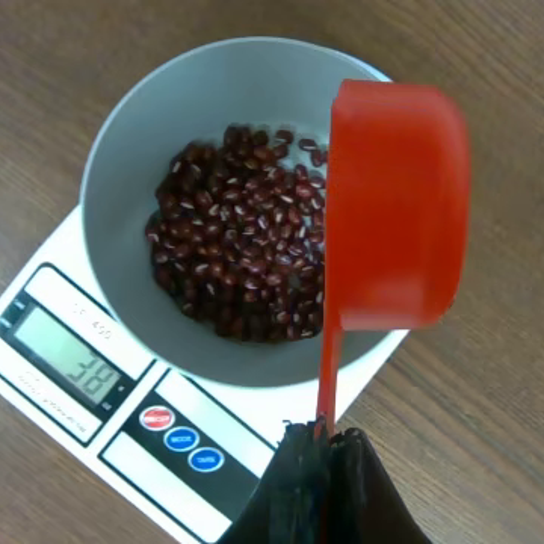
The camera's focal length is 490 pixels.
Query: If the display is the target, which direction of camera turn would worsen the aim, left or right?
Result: right
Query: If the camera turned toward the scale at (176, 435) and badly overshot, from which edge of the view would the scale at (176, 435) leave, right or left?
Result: right
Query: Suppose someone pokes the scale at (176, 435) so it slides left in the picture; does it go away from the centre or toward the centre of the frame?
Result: away from the centre
